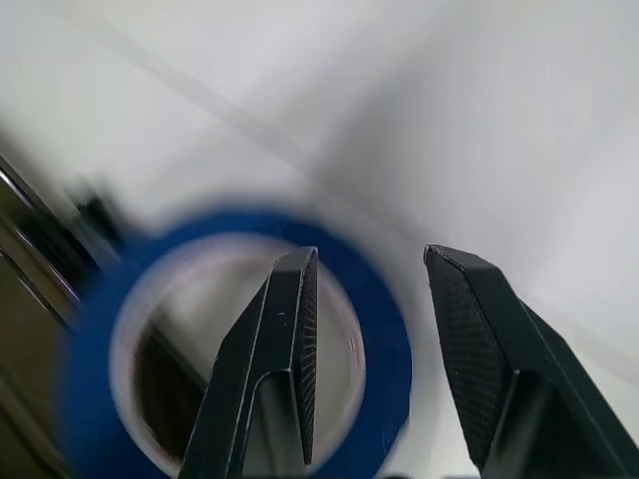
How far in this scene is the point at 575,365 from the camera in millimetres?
61

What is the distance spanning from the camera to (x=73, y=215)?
0.149 metres

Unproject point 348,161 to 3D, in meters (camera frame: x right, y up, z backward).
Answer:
(0.015, 0.033, -0.166)

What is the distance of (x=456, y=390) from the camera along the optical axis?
0.081 m

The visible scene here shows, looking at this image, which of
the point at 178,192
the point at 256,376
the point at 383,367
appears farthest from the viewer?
the point at 178,192

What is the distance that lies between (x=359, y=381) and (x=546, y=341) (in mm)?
69

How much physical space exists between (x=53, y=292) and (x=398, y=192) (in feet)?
0.446

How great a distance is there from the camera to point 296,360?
0.063 m

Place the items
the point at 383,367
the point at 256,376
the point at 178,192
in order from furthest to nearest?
the point at 178,192 → the point at 383,367 → the point at 256,376

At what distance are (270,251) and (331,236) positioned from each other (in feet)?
0.076

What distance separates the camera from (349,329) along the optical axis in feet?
0.433

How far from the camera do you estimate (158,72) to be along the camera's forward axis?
17.7 cm

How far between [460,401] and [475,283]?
25mm

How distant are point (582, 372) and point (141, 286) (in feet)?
0.406

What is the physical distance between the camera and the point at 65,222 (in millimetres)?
148

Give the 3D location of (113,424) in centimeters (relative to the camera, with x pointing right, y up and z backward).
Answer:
(-6.2, -5.8, -12.1)

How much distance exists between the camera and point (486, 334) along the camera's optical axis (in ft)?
0.215

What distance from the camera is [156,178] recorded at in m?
0.160

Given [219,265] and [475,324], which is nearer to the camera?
[475,324]

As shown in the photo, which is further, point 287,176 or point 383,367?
point 287,176

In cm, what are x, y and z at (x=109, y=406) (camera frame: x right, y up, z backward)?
(-6.4, -5.3, -12.2)

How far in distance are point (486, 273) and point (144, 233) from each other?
124 mm
